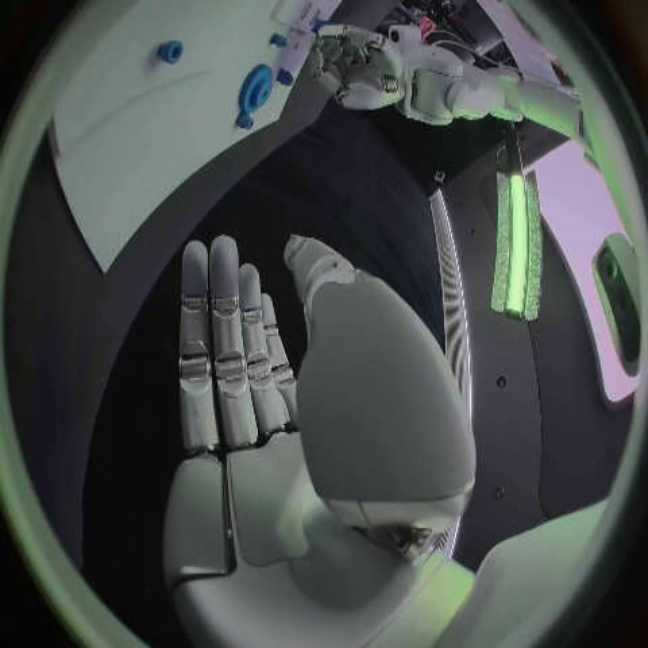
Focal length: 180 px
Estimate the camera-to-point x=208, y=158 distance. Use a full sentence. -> In camera coordinates, point x=208, y=158 has a depth of 0.185m.
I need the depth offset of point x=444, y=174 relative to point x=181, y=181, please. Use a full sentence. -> The depth of point x=444, y=174 exceeds that of point x=181, y=181 by 1.809m.
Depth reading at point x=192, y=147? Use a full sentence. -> Point x=192, y=147 has a depth from the camera of 0.143m.
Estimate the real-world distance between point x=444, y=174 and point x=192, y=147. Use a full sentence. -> Point x=444, y=174 and point x=192, y=147 sit about 3.159m from each other.
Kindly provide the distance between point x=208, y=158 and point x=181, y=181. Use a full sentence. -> The Euclidean distance from point x=208, y=158 to point x=181, y=181 measures 0.051m.
